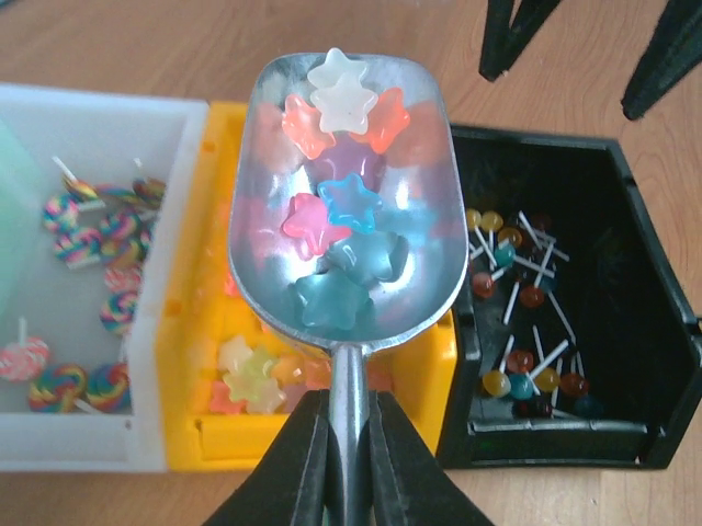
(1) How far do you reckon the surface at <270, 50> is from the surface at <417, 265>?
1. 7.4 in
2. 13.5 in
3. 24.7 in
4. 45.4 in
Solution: 2. 13.5 in
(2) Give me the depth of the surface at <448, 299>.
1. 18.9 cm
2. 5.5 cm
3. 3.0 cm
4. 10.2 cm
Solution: 4. 10.2 cm
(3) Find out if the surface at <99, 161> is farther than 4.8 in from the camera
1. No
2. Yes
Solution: 2. Yes
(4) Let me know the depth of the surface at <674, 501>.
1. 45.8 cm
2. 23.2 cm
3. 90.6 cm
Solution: 2. 23.2 cm
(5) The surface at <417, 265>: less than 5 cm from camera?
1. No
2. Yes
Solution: 1. No
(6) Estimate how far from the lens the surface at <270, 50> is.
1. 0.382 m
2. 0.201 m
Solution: 1. 0.382 m
